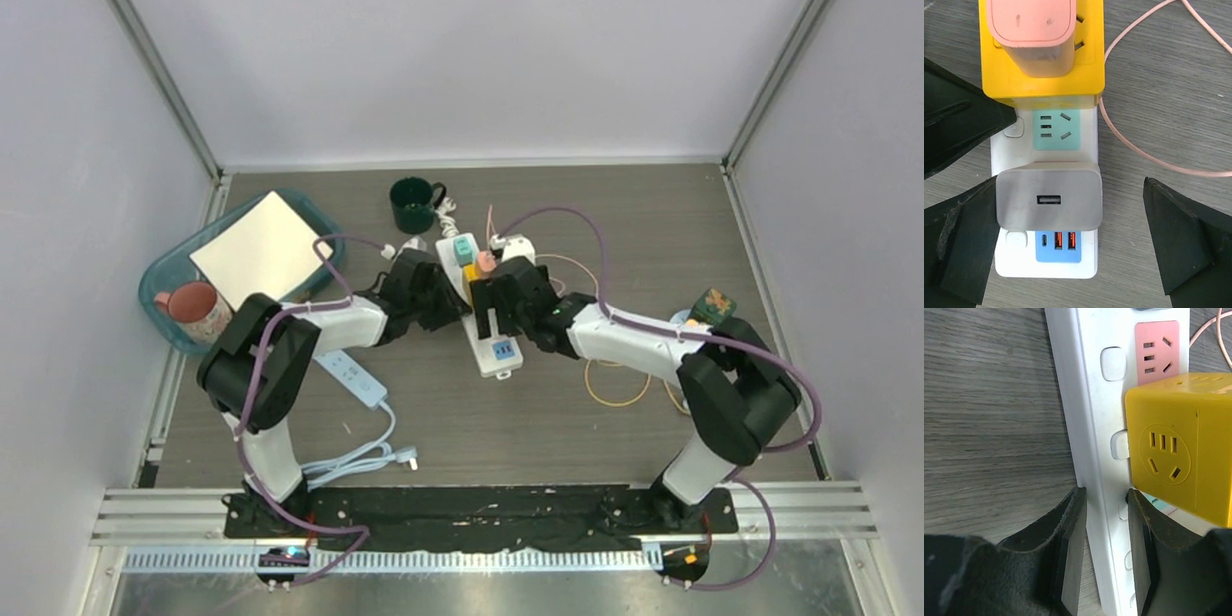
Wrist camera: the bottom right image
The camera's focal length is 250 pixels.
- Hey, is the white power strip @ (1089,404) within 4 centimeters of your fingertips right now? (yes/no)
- No
